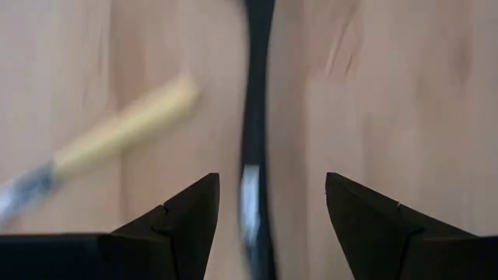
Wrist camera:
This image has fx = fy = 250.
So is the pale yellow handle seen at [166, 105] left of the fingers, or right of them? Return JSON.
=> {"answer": "left"}
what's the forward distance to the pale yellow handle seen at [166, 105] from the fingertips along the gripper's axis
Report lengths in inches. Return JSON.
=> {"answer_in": 2.9}
